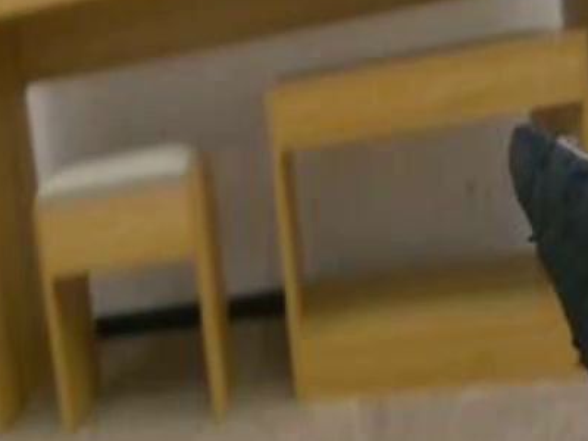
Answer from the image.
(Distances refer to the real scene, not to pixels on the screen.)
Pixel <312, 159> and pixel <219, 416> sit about 0.6 m from each other.
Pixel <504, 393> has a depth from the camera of 1.4 m.
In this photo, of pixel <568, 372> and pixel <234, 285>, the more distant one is pixel <234, 285>.
